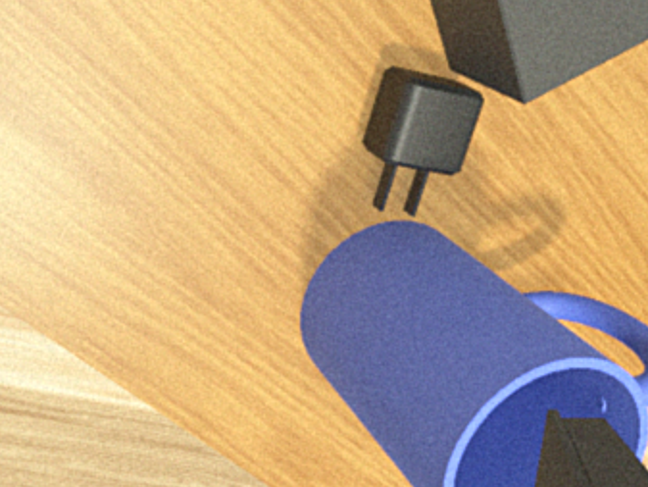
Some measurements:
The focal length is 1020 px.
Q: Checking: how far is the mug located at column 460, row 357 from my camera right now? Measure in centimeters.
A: Roughly 29.3cm.
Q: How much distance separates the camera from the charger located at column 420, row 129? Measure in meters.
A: 0.331m from the camera.
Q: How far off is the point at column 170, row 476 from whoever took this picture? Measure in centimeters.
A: Estimated at 128.9cm.
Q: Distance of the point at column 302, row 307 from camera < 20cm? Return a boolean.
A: false
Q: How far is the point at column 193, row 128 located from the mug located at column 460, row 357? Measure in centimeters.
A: Around 11.0cm, point to point.
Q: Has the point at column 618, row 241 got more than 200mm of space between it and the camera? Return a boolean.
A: true
